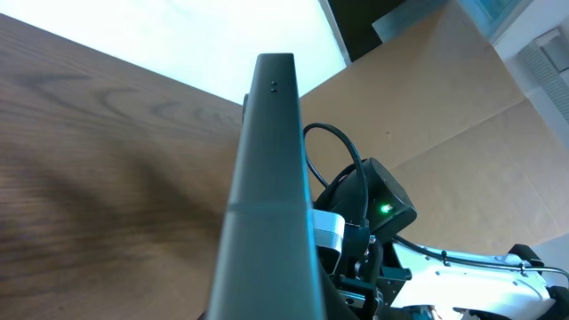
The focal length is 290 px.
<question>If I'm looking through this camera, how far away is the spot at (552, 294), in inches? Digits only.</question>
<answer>12.2</answer>
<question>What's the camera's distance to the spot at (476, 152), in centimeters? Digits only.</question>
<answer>91.3</answer>
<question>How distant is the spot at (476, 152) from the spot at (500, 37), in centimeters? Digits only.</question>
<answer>173.3</answer>
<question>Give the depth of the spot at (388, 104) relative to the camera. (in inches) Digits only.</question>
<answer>39.9</answer>
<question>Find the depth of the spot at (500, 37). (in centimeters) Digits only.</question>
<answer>207.7</answer>
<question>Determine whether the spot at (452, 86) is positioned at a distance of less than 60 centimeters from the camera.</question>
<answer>Nope</answer>
